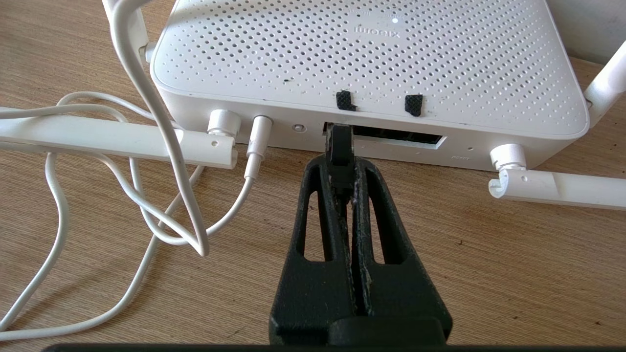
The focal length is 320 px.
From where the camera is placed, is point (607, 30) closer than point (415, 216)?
No

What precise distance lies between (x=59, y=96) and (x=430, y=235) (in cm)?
19.6

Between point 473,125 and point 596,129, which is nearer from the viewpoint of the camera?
point 473,125

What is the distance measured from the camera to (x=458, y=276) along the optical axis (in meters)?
0.137

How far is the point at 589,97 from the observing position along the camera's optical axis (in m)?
0.154

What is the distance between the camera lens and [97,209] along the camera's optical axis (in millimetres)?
138

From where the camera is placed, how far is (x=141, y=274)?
127 mm

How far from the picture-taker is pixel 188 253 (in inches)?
5.23

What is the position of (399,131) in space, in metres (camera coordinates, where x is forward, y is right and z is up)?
(0.139, 0.037, 0.022)

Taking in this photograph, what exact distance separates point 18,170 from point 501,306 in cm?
22.0

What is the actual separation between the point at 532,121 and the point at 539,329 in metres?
0.085

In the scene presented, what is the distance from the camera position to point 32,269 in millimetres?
126

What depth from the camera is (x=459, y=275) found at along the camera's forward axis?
13.7 cm

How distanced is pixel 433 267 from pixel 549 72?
10.0cm

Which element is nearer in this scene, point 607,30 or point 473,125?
point 473,125

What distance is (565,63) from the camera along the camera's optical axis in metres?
0.144

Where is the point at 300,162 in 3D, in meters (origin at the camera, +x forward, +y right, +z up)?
(0.154, -0.007, 0.010)
